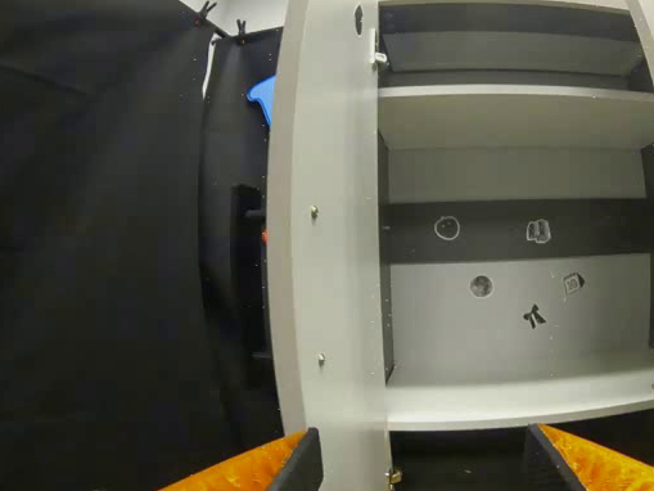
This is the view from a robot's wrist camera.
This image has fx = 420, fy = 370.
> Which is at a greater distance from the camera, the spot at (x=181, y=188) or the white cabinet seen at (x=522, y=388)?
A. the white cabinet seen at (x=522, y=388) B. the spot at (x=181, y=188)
B
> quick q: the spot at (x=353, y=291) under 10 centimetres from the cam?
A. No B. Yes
A
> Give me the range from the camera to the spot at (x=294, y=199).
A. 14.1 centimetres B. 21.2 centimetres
B
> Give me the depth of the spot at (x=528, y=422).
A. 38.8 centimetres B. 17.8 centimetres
A
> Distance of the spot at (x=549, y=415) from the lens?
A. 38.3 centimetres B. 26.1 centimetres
A
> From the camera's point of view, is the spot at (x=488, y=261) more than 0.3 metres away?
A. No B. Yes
B
